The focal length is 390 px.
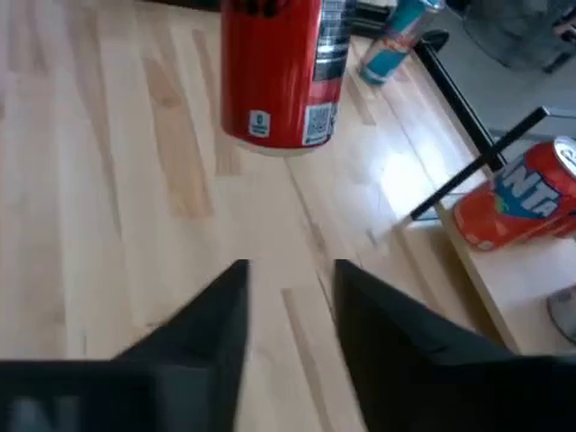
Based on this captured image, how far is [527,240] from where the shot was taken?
0.457 metres

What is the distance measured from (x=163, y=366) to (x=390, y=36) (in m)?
0.587

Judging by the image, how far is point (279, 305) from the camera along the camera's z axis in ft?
1.154

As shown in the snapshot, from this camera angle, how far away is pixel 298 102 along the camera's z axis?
18.9 centimetres

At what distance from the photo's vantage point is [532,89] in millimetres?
3006

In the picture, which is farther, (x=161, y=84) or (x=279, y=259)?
(x=161, y=84)

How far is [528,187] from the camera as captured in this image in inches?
13.98

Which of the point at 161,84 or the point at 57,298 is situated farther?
the point at 161,84

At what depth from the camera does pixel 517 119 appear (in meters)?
2.670

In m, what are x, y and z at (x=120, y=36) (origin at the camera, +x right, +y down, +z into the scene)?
(-0.198, -0.212, 0.444)

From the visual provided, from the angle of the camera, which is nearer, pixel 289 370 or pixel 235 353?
pixel 235 353

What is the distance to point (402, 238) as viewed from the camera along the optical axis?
458 millimetres

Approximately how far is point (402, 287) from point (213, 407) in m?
0.387

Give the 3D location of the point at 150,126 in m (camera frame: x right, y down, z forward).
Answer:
(-0.143, -0.093, 0.395)

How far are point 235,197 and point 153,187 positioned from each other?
0.267 ft

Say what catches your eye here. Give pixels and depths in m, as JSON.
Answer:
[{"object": "held can", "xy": [276, 72], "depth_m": 0.181}]

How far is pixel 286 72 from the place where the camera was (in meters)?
0.181

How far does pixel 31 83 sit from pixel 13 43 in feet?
0.191
